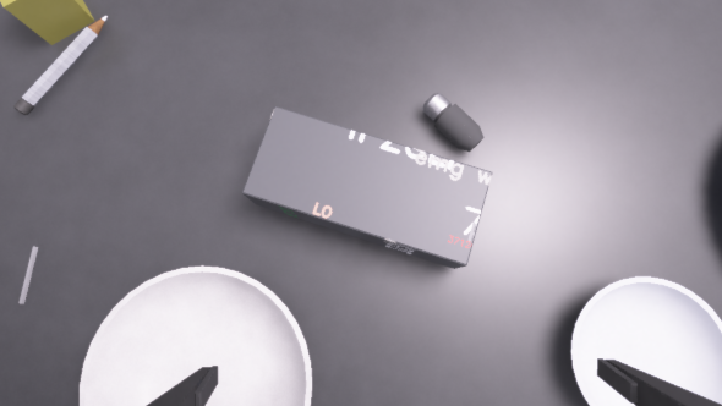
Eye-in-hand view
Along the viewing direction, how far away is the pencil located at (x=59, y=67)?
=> 29.5 cm.
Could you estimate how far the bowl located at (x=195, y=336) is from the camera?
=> 26.7 cm.
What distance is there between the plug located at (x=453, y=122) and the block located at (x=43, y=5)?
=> 26.6 cm.
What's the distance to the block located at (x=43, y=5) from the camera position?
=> 27.8 cm.
